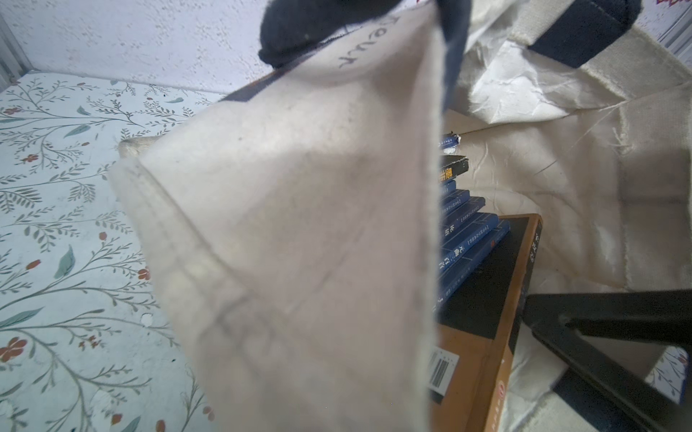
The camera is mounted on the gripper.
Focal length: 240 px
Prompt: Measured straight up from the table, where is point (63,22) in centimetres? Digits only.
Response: 5.6

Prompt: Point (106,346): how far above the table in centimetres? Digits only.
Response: 0.0

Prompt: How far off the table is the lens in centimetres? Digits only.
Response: 23.1

